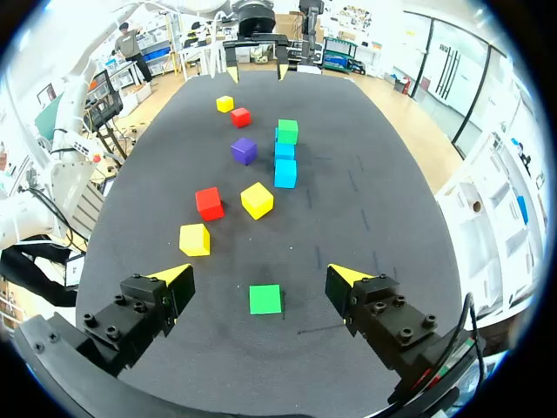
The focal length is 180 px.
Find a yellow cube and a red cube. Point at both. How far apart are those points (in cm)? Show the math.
Yellow cube: pixel (258, 200), depth ~ 22.7 cm
Red cube: pixel (207, 199), depth ~ 22.7 cm
Gap in the image plane ~ 6.5 cm
Depth gap = 22.7 - 22.7 = 0.0 cm
Distance = sqrt(gap in the image plane**2 + depth gap**2) = sqrt(6.5**2 + 0.0**2) = 6.5 cm
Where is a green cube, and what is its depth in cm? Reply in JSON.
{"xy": [265, 300], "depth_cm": 16.3}
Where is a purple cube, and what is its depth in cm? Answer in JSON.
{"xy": [244, 148], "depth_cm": 28.1}
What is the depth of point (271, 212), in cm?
25.3
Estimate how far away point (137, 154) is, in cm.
32.8
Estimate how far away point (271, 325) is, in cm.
17.3
